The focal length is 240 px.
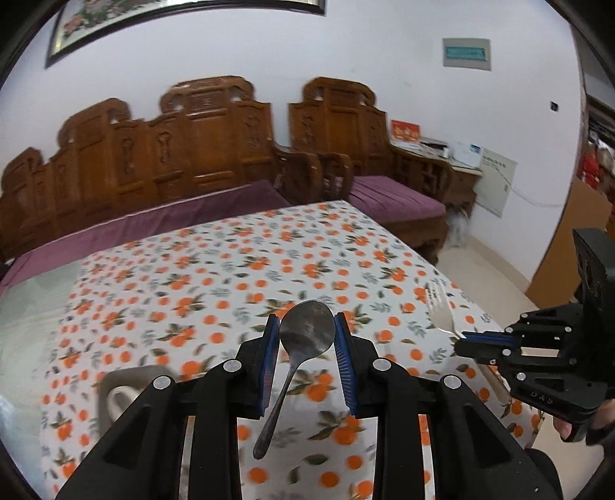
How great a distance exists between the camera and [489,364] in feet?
0.424

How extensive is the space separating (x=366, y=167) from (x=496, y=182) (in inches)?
37.69

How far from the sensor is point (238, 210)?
975mm

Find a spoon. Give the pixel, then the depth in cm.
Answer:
[306,331], 12.3 cm

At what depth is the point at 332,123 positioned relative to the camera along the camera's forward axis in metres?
1.257

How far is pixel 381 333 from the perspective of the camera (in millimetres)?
341

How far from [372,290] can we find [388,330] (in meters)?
0.092

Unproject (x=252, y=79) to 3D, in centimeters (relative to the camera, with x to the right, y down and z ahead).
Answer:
(-30.0, -100.9, 99.4)

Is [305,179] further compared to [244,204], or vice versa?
[244,204]

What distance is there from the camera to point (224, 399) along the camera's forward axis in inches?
2.41

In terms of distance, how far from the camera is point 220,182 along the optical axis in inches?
44.73

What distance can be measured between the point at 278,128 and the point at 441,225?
106.3 cm

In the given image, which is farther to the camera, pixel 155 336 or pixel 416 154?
pixel 416 154

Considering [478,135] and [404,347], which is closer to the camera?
[404,347]

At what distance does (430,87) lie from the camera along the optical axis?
1330mm

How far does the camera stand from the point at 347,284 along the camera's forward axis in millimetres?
433

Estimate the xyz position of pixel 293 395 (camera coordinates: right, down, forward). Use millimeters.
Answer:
(-17, 165, 260)

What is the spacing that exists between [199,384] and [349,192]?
33.92 inches
